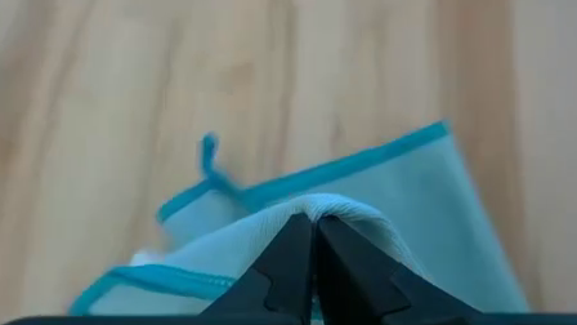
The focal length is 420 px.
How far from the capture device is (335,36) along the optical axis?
0.22 m

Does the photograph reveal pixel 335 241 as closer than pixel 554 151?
Yes

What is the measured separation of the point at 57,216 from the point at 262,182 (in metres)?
0.11

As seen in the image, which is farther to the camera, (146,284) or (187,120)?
(187,120)

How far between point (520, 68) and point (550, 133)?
3.5 cm

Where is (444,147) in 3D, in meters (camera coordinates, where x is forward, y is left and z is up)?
(0.199, -0.073, 0.007)

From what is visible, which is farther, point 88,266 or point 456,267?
point 88,266

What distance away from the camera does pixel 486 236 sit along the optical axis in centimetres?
18.7

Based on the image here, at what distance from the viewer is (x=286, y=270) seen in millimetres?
73

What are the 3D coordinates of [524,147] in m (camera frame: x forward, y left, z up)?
(0.198, -0.110, 0.007)

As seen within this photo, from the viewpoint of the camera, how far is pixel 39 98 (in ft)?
0.77

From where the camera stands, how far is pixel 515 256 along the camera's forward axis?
0.613ft

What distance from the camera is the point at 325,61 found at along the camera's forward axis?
221 millimetres

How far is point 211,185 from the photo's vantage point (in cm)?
20.8

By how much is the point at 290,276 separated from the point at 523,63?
0.632 ft

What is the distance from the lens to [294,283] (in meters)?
0.07

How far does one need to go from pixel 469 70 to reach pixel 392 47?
1.57 inches
